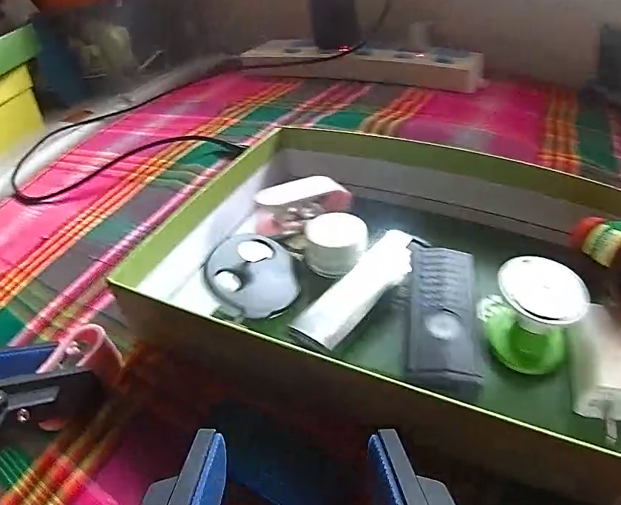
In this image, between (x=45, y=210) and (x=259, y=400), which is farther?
(x=45, y=210)

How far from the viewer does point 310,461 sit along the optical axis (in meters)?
0.131

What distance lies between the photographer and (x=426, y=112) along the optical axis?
1.171 ft

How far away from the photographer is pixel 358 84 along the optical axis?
0.427 meters

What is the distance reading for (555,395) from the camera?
0.145 meters

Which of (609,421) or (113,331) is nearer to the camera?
(609,421)

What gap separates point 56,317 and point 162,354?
7.7 cm

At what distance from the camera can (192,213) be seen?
21.0cm

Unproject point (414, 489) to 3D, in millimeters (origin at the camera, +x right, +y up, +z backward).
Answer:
(22, -49, -84)

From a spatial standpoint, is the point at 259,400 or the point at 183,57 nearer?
the point at 259,400

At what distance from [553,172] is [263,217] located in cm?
14.6

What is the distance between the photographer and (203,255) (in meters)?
0.223

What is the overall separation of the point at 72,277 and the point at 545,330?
0.239 m

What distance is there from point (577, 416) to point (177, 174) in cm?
28.1

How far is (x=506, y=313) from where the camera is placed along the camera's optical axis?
0.576ft

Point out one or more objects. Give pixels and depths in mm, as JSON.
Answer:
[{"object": "remote", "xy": [438, 313], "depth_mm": 153}, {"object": "green-based lid", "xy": [534, 313], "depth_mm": 138}, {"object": "white charger", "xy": [616, 371], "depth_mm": 128}, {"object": "blue USB adapter", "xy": [281, 467], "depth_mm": 129}, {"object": "pink clip", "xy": [89, 345], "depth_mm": 172}]

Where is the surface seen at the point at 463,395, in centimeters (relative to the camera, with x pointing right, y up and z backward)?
(5.0, -4.5, -13.5)

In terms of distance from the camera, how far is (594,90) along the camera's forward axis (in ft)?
1.301
